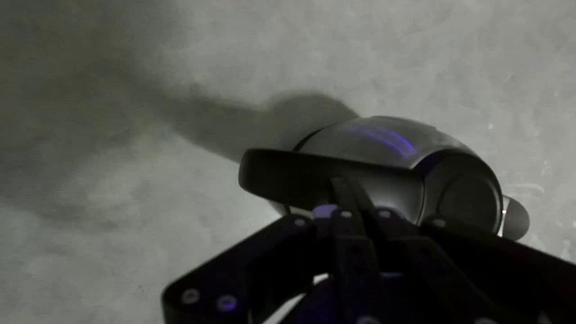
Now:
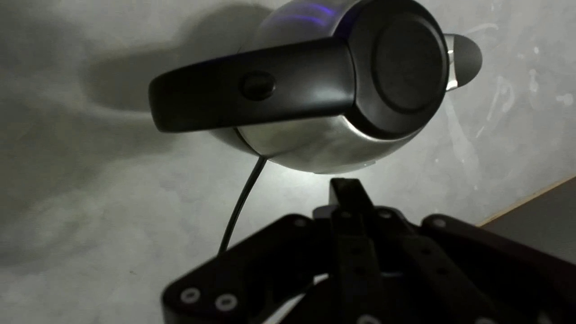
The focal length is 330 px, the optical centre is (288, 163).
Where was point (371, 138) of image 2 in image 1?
hidden
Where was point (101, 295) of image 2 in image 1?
[104, 299]
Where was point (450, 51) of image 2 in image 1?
[504, 211]
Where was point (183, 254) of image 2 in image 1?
hidden
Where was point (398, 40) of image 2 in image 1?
[464, 190]
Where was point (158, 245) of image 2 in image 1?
[173, 272]
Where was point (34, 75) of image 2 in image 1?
[143, 93]
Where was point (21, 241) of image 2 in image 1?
[64, 222]
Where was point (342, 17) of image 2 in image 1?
[424, 156]
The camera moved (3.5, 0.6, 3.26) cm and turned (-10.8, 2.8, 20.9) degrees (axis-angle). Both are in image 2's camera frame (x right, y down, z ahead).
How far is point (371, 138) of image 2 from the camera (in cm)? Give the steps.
Same point in image 1: hidden, so can't triangulate
Estimated depth ~ 20.1 cm
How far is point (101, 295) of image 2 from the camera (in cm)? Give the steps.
Same point in image 1: (104, 299)
Lens distortion: small
With the camera's turn undone = (104, 299) rotated by (10.8, -2.8, -20.9) degrees = (145, 290)
Shift in x = 145 - 101 = 44 px
Pixels from centre = 145 - 288 = -143 px
Depth = (focal length * move right - pixels from centre * move ahead) / shift = (330 * 3.5 - (-143) * 3.26) / 44 = (1155 - (-466.18)) / 44 = 1621.18 / 44 = 36.8 cm
